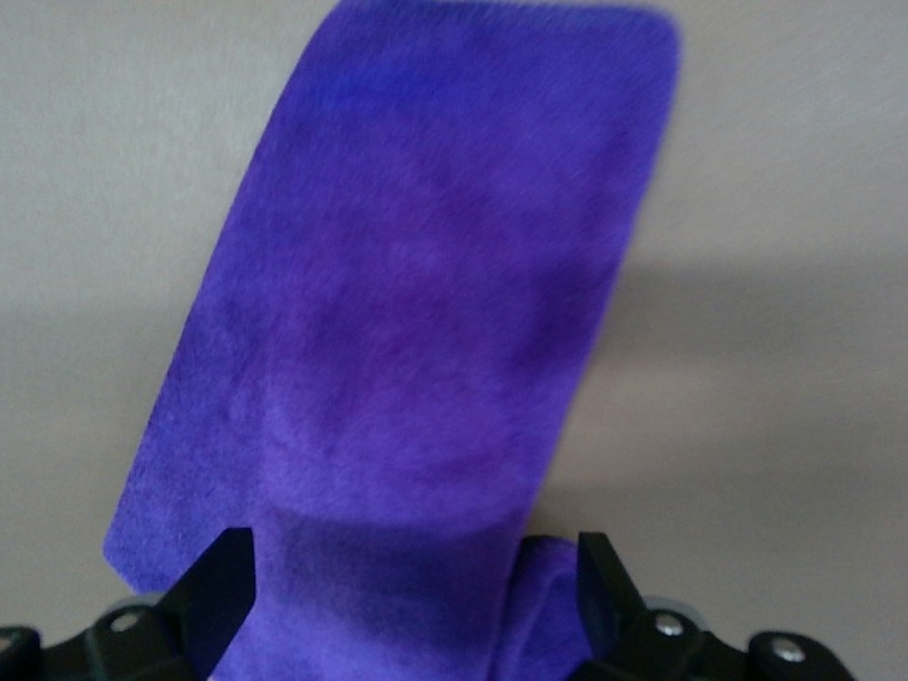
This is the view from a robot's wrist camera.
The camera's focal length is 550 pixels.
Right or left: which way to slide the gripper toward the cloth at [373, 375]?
The cloth at [373, 375]? left.

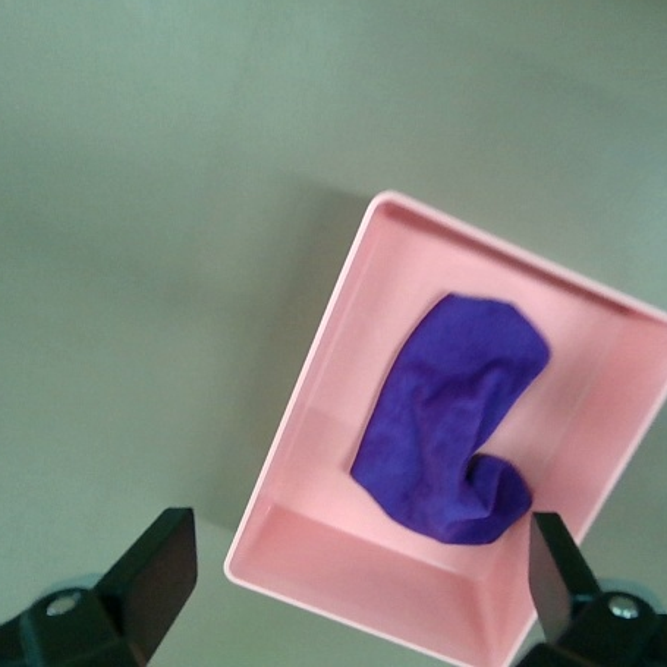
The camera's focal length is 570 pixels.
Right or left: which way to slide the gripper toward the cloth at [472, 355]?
The cloth at [472, 355]? right.

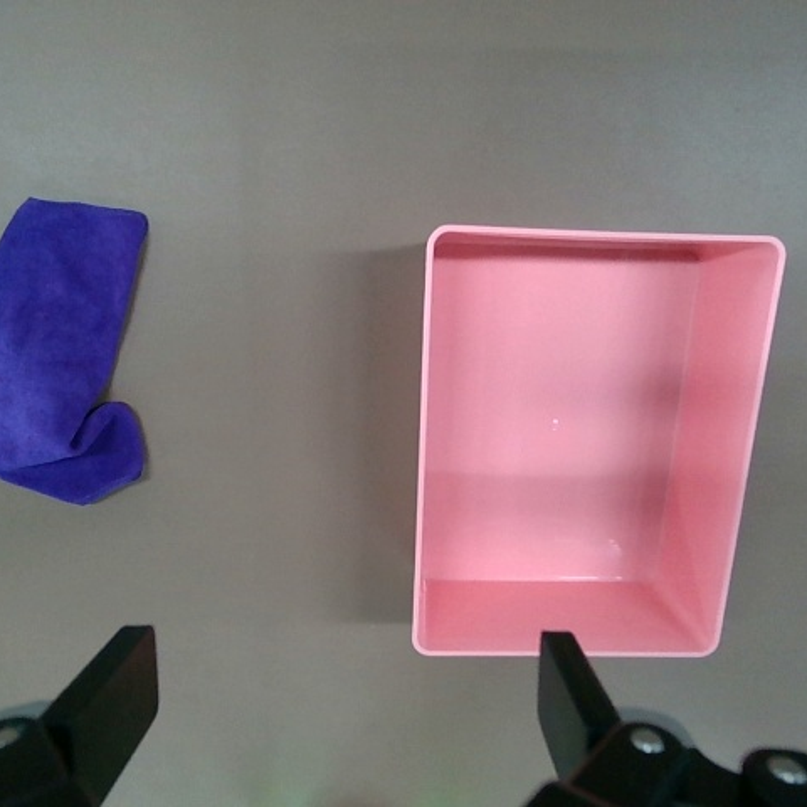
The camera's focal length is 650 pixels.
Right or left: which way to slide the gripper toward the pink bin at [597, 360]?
The pink bin at [597, 360]? right.

